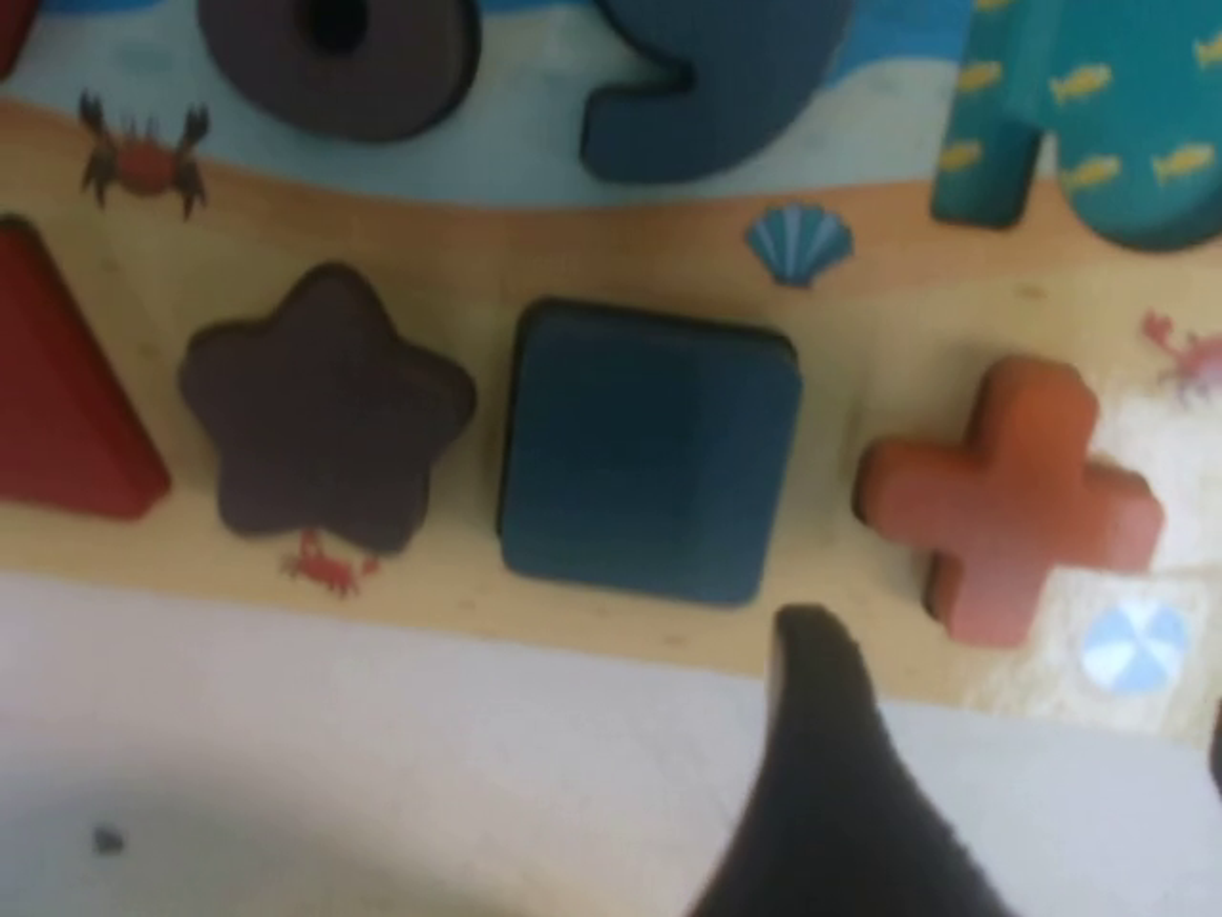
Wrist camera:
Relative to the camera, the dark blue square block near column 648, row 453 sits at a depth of 138 mm.
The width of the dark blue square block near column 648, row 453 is 33 mm.
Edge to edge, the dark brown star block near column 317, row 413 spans 34 mm.
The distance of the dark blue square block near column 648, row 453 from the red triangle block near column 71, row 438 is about 70 mm.
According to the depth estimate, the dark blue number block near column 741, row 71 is 123 mm from the camera.
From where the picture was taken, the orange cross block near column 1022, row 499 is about 137 mm away.
